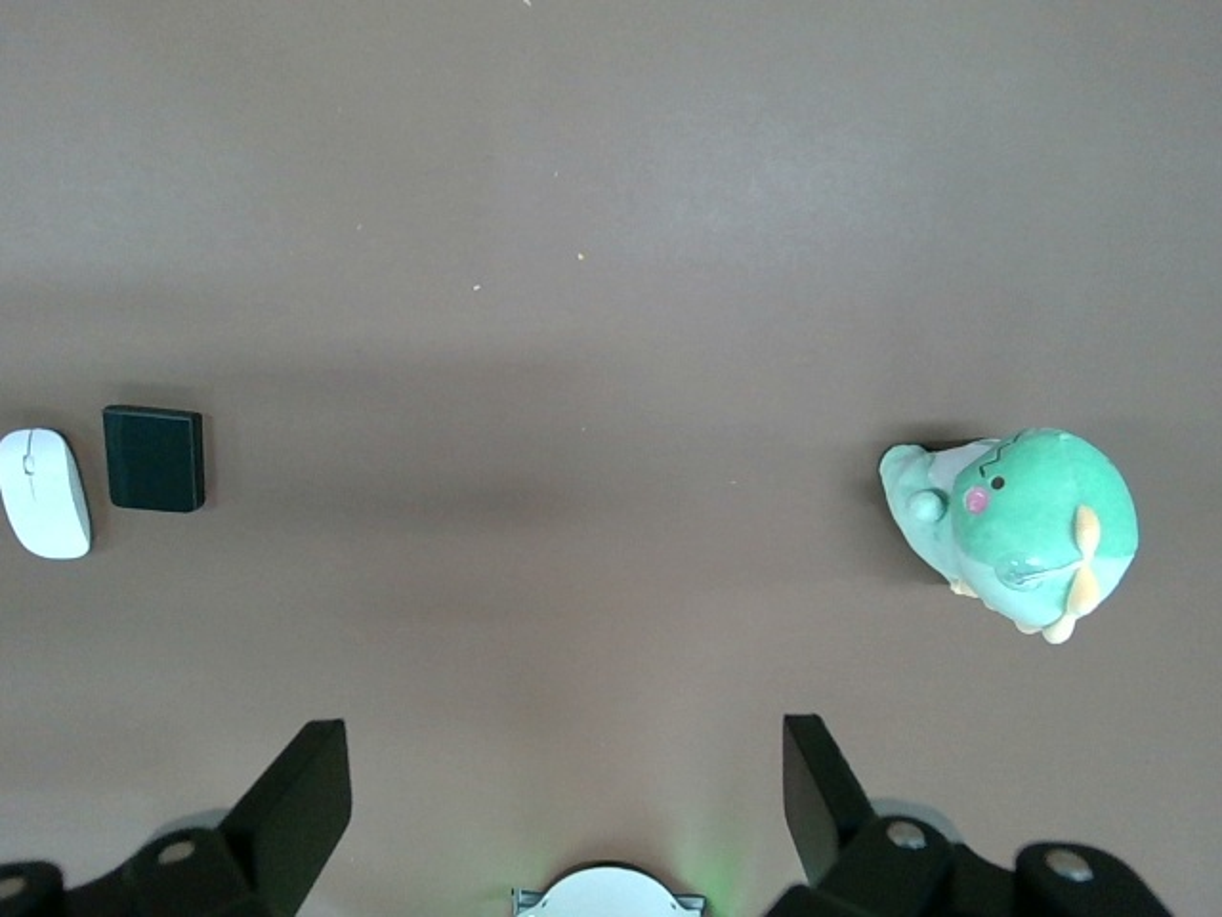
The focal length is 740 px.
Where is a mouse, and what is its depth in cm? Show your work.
Pixel: (41, 476)
Edges: (26, 430), (58, 558)
Size in pixels = √((58 − 26)² + (558 − 430)²) = 132 px
Real size ≈ 11.0 cm
Distance = focal length × real size ÷ size in pixels = 740 × 11.0 ÷ 132 = 61.7 cm
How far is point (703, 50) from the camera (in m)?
0.523
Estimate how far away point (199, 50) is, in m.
0.529
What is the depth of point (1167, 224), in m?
0.548
